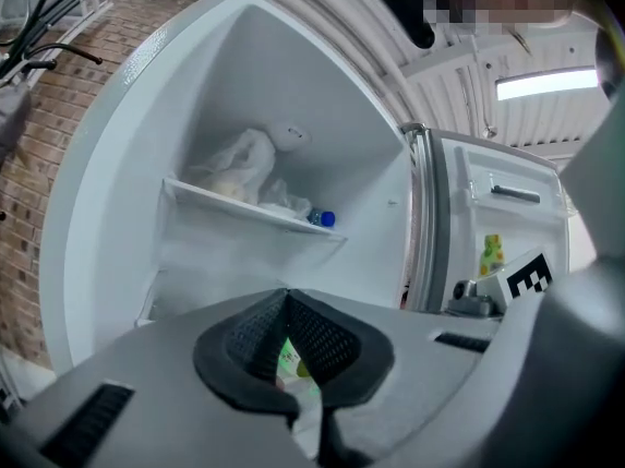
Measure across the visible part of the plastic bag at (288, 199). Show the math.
Real span ≈ 12.1 cm
Edge pixels: (266, 191), (311, 208)
Span in pixels = √((311 − 266)² + (208 − 191)²) = 48 px
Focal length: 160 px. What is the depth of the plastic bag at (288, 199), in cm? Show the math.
Distance = focal length × real span / span in pixels = 160 × 12.1 / 48 = 40.3 cm
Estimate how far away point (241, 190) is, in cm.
36.4
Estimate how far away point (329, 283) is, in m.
0.414
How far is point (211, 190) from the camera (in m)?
0.347
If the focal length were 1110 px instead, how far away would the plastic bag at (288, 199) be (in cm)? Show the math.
Distance = focal length × real span / span in pixels = 1110 × 12.1 / 48 = 279.8 cm
